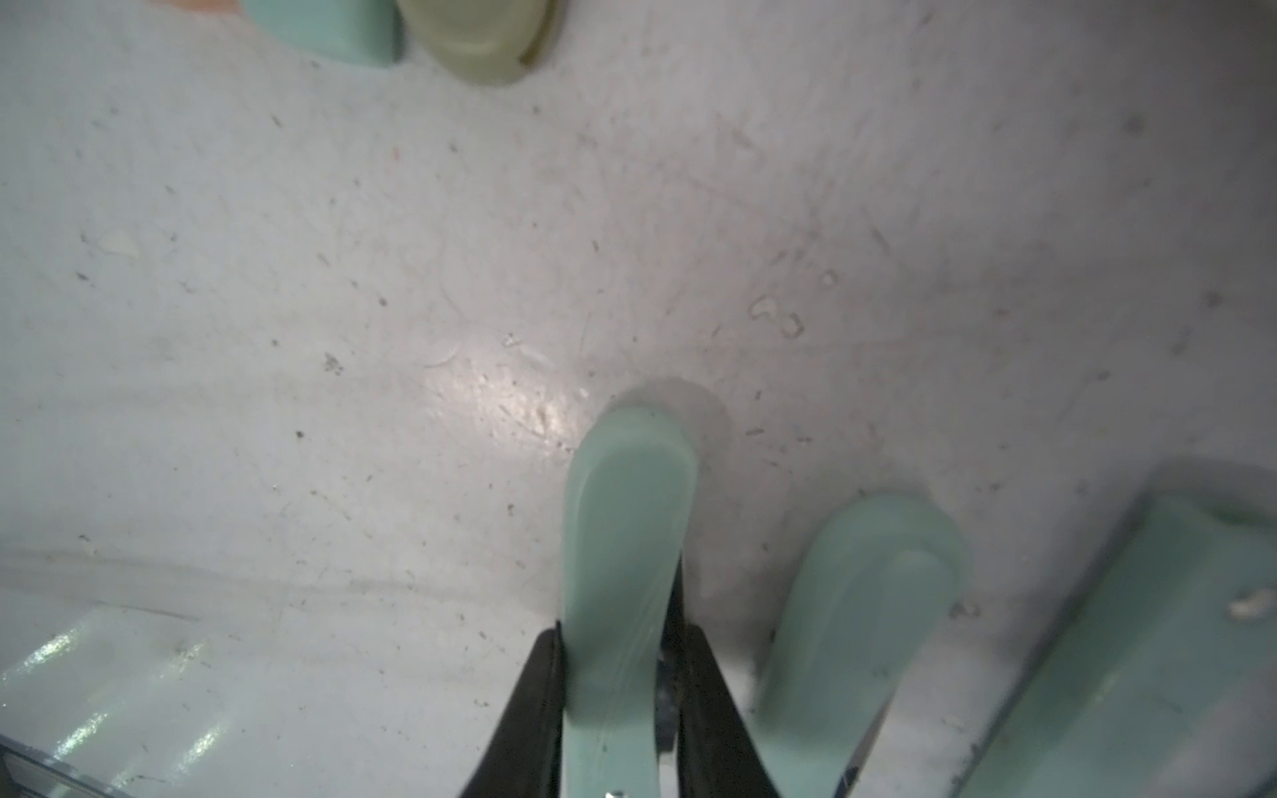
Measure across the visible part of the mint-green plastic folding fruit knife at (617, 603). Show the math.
Real span ≈ 1.9 cm
Endpoints: (561, 597), (666, 609)
Apparent span = √((666 − 561)² + (609 − 597)²) = 106 px
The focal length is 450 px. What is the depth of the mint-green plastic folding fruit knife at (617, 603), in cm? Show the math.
Distance = focal length × real span / apparent span = 450 × 1.9 / 106 = 8.1 cm
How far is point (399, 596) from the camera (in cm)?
10.8
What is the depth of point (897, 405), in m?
0.071
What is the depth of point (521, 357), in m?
0.080
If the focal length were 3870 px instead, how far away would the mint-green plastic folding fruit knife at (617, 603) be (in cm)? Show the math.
Distance = focal length × real span / apparent span = 3870 × 1.9 / 106 = 69.4 cm
